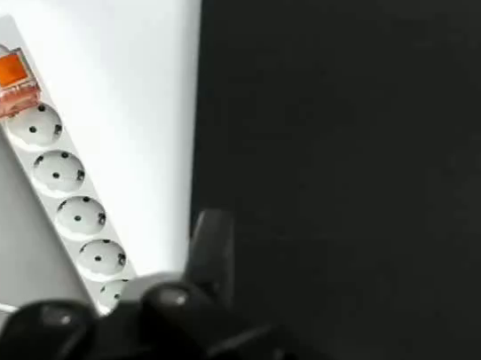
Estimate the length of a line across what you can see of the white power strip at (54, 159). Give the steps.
Real size: about 4.3 cm
Edges: (25, 174), (75, 149)
Apparent size = sqrt((75 - 25)^2 + (174 - 149)^2) = 56 px
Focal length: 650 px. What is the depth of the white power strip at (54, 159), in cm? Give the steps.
Depth = focal length * real size / apparent size = 650 * 4.3 / 56 = 49.9 cm
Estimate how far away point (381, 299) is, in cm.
66.6
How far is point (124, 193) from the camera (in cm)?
57.1
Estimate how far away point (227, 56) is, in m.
0.54
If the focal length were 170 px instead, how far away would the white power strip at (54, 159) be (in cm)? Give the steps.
Depth = focal length * real size / apparent size = 170 * 4.3 / 56 = 13.1 cm
